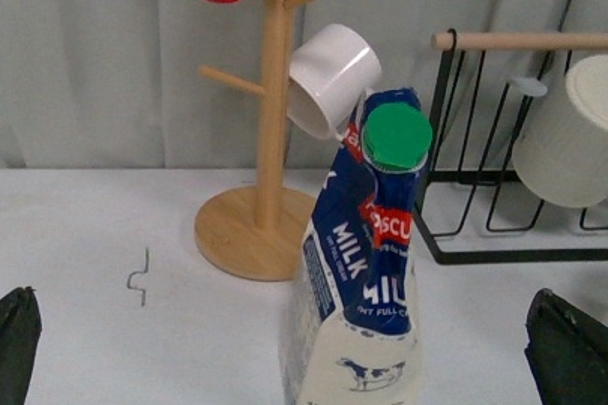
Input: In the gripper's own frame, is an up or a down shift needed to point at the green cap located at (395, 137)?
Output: down
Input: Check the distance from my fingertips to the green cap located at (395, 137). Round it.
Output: 18 cm
